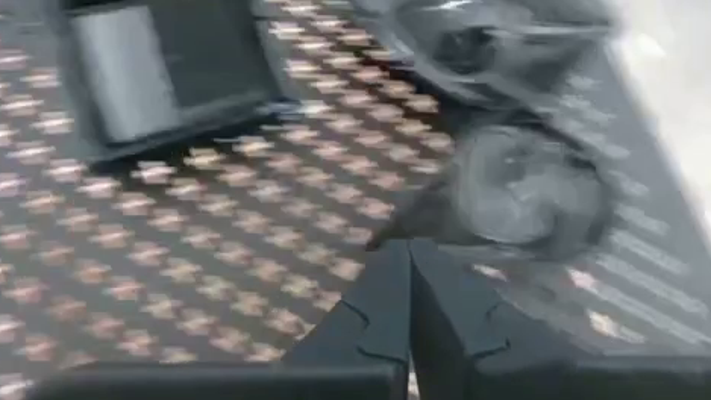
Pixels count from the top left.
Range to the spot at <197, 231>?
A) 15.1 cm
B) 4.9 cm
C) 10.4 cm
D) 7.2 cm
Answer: A)
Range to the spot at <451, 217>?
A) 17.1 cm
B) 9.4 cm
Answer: A)
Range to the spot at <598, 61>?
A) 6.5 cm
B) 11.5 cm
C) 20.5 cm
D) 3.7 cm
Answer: C)
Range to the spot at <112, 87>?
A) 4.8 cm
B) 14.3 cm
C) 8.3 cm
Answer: B)
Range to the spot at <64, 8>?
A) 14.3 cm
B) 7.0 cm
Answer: A)
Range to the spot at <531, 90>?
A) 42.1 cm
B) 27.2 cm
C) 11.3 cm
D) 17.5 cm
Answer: D)
